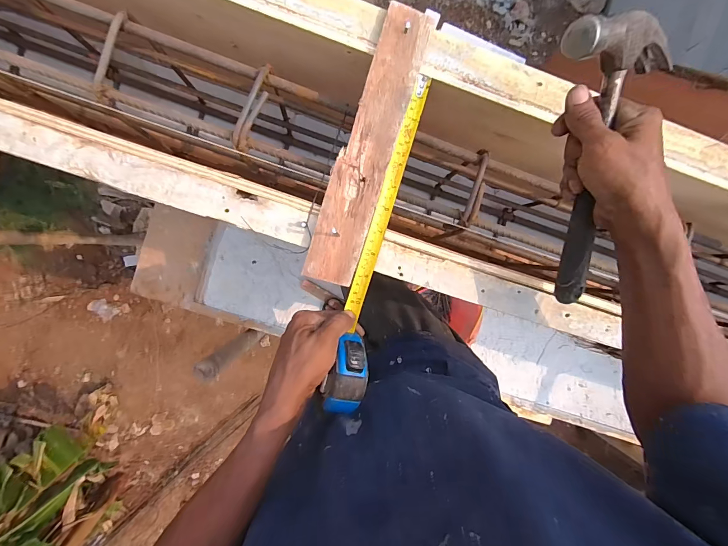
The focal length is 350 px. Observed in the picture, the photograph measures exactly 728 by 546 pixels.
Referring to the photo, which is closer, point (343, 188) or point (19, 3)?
point (343, 188)

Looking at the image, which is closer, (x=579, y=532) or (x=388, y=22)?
(x=579, y=532)

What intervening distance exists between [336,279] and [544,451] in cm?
23.4

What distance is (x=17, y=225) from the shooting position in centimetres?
158.2

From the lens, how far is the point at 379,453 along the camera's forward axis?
332mm

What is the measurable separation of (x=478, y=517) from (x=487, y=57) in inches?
16.57

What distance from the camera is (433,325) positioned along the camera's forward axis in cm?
58.9

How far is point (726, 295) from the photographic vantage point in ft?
2.30

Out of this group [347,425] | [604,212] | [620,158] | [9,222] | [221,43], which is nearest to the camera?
[620,158]

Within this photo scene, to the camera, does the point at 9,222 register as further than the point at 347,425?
Yes

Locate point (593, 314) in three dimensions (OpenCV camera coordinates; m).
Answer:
(0.272, 0.049, 0.411)

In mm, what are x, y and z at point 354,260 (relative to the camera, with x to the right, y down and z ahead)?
(-10, -14, 367)

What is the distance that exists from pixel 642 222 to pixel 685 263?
0.146 ft

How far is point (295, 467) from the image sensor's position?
370 mm

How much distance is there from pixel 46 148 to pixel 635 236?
550mm

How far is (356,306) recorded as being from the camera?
385mm

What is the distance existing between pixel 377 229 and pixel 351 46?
19.5cm

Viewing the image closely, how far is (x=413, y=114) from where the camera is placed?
0.38m

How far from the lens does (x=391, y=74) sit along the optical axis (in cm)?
35.7

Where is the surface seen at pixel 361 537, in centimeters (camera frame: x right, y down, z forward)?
(-0.2, 18.5, 24.2)

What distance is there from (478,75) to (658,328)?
301mm

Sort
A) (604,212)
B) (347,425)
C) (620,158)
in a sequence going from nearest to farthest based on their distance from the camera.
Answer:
1. (620,158)
2. (604,212)
3. (347,425)

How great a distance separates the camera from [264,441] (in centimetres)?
30.7
